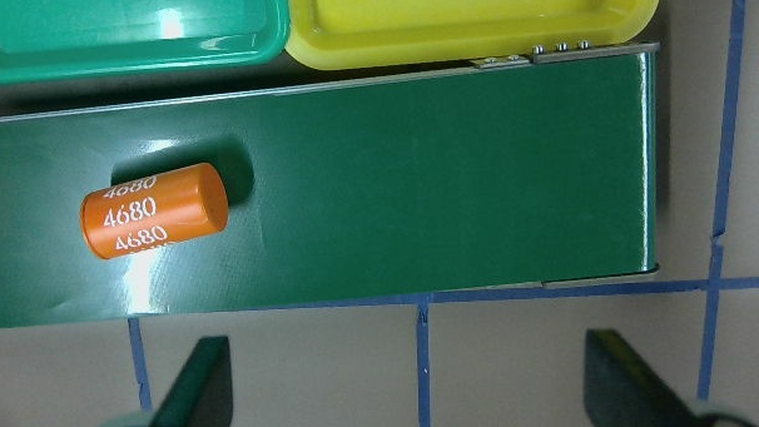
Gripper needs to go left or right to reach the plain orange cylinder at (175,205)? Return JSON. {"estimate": "left"}
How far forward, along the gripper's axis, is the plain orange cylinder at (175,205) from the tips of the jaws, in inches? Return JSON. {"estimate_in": 8.1}
